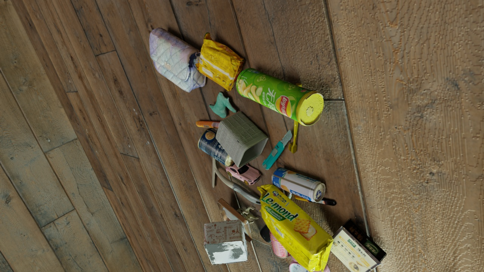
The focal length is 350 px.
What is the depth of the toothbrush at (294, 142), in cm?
81.1
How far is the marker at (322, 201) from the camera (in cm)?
88.7
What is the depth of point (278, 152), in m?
0.90
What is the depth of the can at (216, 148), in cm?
104.1
